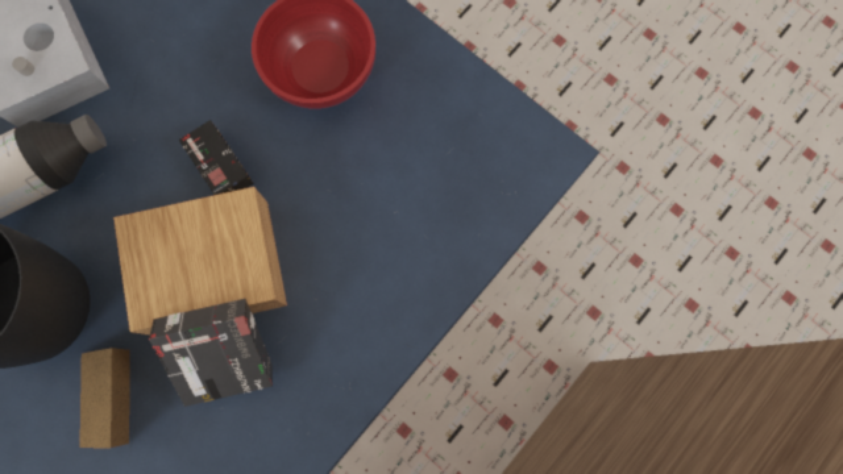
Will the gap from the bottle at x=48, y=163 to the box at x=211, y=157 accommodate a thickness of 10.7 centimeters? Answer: no
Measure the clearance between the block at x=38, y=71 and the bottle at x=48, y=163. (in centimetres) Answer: 1.9
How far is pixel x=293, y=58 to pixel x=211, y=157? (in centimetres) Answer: 11.9
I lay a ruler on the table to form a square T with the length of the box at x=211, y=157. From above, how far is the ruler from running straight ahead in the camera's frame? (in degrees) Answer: 55
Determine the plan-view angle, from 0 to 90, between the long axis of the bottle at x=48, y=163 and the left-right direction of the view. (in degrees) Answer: 29
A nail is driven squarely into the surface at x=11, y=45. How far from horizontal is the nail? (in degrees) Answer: 90
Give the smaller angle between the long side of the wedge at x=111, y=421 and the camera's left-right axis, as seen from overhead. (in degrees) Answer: 85
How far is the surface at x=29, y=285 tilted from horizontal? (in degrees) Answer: 90
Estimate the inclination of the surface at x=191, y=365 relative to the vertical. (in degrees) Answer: 44
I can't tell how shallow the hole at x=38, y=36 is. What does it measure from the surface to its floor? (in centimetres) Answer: 1.6
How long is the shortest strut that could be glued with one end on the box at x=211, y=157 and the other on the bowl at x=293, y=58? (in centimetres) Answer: 5.7
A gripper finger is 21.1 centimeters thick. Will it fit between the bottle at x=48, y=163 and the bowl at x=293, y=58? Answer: no
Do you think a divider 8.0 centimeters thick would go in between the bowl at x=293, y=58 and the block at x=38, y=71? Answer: yes
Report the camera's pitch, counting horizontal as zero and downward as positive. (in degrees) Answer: 78
